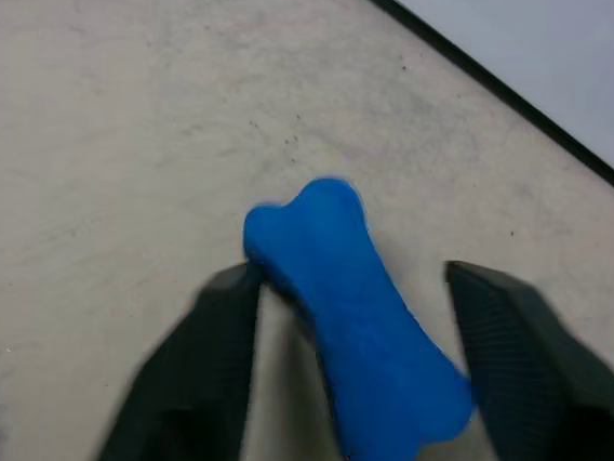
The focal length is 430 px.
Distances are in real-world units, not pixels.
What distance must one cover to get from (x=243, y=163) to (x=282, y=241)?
0.163 ft

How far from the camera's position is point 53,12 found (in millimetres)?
176

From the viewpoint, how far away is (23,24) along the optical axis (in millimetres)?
171

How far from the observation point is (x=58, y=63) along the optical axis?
16.4 centimetres

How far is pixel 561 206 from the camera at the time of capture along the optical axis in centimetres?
15.3

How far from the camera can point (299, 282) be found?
10.6cm

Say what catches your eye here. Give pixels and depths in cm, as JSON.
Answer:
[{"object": "eraser", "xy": [359, 340], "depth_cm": 9.9}]

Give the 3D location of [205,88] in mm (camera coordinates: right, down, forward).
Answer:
(-39, -55, 164)

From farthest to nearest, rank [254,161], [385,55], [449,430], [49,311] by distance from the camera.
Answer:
[385,55] → [254,161] → [49,311] → [449,430]

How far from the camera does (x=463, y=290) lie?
0.327ft

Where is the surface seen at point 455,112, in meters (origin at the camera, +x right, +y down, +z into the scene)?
(0.059, -0.047, 0.170)

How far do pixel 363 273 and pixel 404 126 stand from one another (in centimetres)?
8.0

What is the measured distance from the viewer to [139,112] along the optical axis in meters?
0.156

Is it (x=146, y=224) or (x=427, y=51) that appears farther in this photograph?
(x=427, y=51)

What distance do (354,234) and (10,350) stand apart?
9.6 centimetres

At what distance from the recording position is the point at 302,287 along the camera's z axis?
0.106m

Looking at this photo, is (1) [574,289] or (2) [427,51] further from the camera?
(2) [427,51]

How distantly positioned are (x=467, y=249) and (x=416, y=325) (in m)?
0.049
